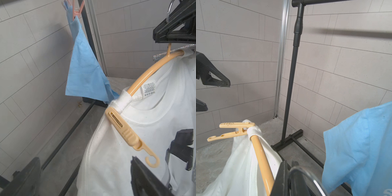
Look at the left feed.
the yellow clothespin seen at (125, 127) lateral offset from jaws - Right: 4.7 cm.
distance camera to the yellow clothespin seen at (125, 127) - 15.0 cm.
